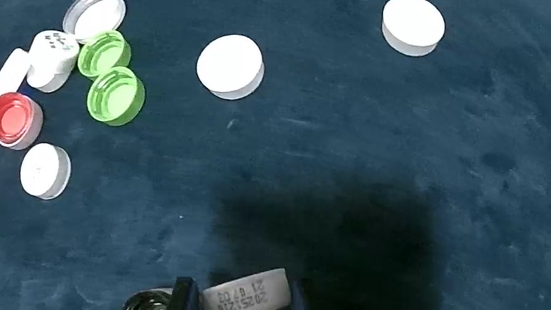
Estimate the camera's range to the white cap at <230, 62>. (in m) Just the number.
0.175
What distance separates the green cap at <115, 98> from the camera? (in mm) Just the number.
190
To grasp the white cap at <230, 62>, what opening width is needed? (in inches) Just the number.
1.3
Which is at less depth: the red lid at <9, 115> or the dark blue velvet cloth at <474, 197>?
dark blue velvet cloth
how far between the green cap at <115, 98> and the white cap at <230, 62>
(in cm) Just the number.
6.6
